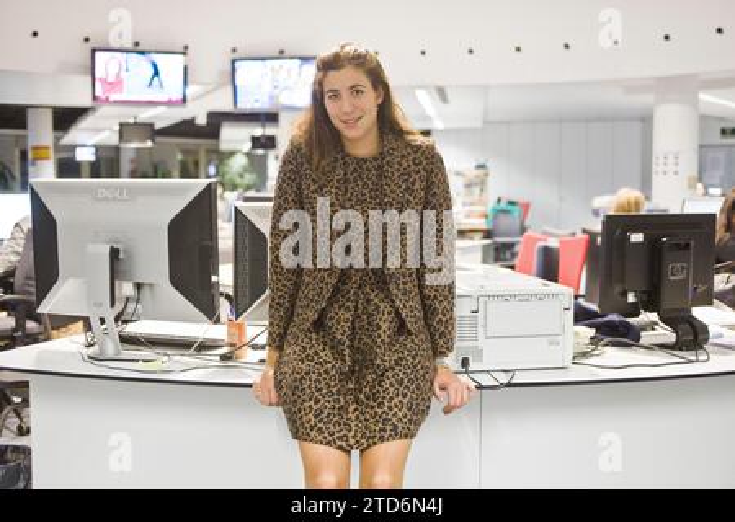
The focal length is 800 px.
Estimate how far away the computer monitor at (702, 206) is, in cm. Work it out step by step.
Edges: (682, 203), (722, 204)
True size ≈ 32.3 cm
Apparent size = √((722 - 682)² + (204 - 203)²) = 40 px
Depth = focal length × true size / apparent size = 800 × 32.3 / 40 = 646.0 cm
